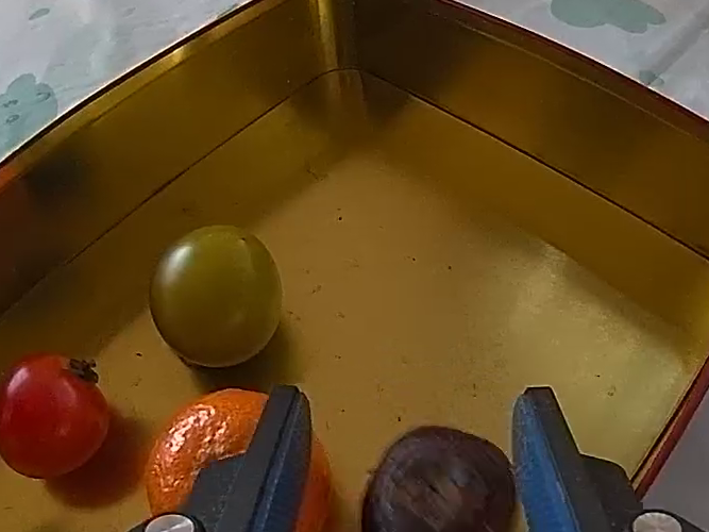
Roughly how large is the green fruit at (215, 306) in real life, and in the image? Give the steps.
True size ≈ 3.7 cm
Edges: (215, 226), (215, 368)
Size in pixels = 368 - 226 = 142 px
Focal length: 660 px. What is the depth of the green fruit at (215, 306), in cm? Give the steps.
Depth = focal length · true size / size in pixels = 660 · 3.7 / 142 = 17.2 cm
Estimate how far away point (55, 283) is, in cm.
19.5
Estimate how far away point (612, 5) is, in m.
0.29
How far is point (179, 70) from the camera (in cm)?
19.7
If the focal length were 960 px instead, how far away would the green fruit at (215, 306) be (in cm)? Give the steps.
Depth = focal length · true size / size in pixels = 960 · 3.7 / 142 = 25.0 cm
